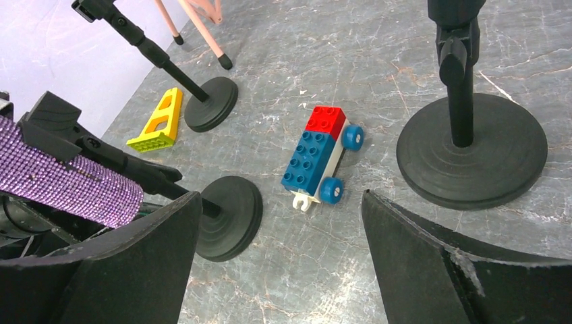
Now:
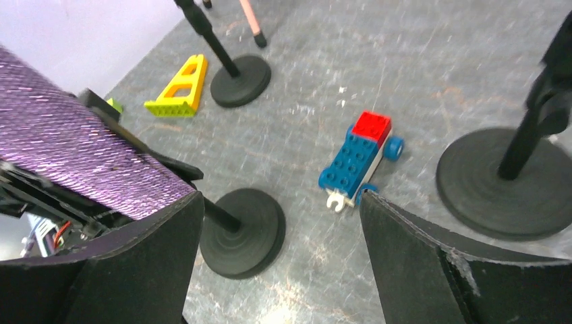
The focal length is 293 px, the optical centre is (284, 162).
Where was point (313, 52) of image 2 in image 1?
[274, 63]
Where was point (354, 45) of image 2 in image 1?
[310, 48]
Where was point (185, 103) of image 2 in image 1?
[161, 134]
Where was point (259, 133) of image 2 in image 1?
[231, 150]
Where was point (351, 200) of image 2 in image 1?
[315, 197]
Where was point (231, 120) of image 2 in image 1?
[205, 142]
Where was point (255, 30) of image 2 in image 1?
[218, 54]
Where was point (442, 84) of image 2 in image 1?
[394, 67]
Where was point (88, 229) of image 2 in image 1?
hidden
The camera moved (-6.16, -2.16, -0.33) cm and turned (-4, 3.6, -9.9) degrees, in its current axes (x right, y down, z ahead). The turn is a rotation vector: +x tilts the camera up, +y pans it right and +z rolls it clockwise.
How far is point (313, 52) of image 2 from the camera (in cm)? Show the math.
In image 1: (274, 63)
Lens distortion: small
Without the rotation = (274, 63) rotated by (4, -3.6, 9.9) degrees = (275, 38)
Parallax in x = 275 - 313 = -38 px
Pixels from centre = 275 - 284 = -9 px
Depth = (focal length · move right - pixels from centre · move ahead) / parallax = (293 · (-6.16) - (-9) · (-0.33)) / (-38) = (-1804.88 - 2.97) / (-38) = -1807.85 / (-38) = 47.6 cm
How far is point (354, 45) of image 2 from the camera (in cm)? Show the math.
In image 1: (310, 48)
Lens distortion: small
Without the rotation = (310, 48) rotated by (4, -3.6, 9.9) degrees = (314, 29)
Parallax in x = 314 - 354 = -40 px
Pixels from centre = 314 - 284 = 30 px
Depth = (focal length · move right - pixels from centre · move ahead) / parallax = (293 · (-6.16) - 30 · (-0.33)) / (-40) = (-1804.88 - (-9.9)) / (-40) = -1794.98 / (-40) = 44.9 cm
